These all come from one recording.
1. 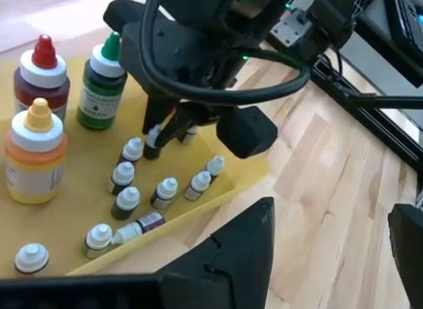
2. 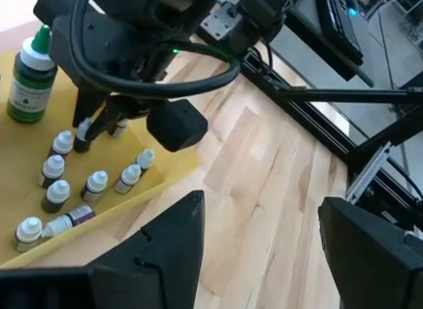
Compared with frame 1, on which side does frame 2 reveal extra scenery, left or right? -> right
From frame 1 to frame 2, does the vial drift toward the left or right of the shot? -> left
